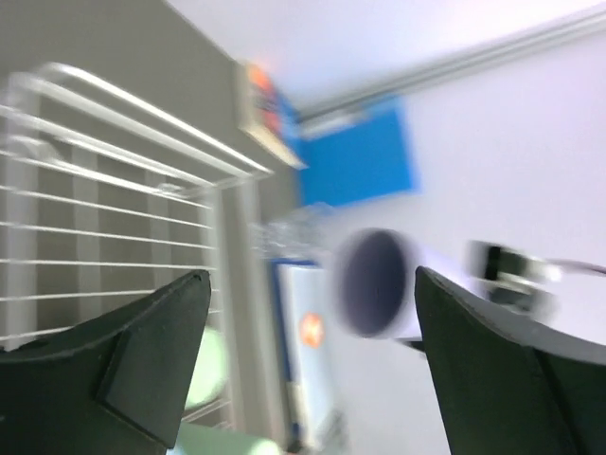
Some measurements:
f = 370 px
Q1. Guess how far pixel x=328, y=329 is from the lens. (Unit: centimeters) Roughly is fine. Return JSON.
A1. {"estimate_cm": 87}

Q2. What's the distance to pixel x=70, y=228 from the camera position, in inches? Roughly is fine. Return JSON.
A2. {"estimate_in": 14}

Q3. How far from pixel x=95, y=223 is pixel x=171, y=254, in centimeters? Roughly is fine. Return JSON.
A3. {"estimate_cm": 11}

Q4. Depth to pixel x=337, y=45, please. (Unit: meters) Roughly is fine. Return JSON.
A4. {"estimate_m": 0.72}

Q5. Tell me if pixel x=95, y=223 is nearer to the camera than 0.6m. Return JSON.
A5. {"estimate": true}

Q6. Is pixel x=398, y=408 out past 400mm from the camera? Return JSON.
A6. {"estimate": true}

